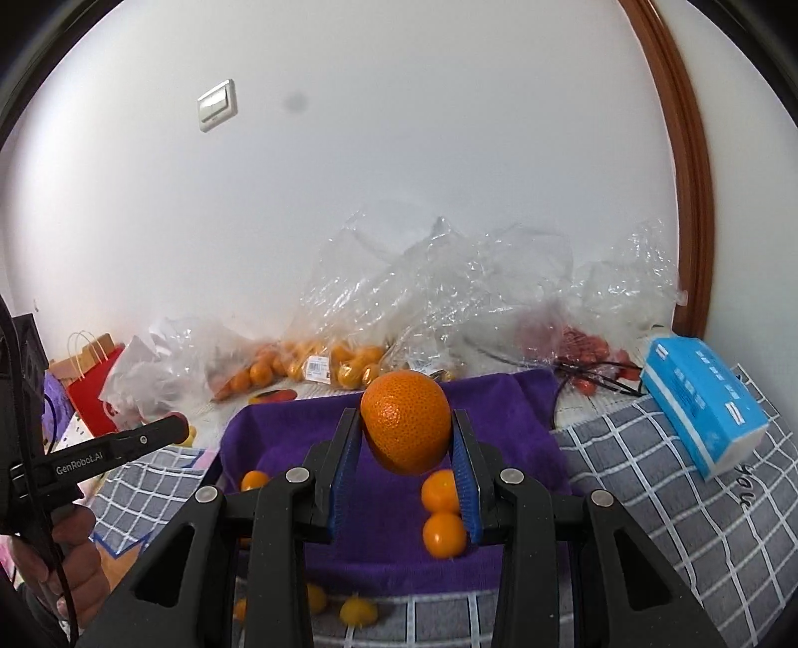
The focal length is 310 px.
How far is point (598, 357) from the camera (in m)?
0.32
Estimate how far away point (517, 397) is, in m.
0.28
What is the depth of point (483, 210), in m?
0.41
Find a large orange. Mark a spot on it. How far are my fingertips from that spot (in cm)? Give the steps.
Where the fingertips would meet: at (407, 424), depth ~ 12.9 cm
Large orange: at (403, 408), depth ~ 10.3 cm
Ahead = object depth - fingertip depth = 10.3 - 12.9 = -2.6 cm
Right of the fingertips ~ -0.2 cm
Down from the fingertips ~ -1.3 cm
Distance = sqrt(ahead**2 + right**2 + down**2) = sqrt((-2.6)**2 + (-0.2)**2 + (-1.3)**2) = 2.9 cm
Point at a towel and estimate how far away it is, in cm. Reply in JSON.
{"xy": [378, 554], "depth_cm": 19.3}
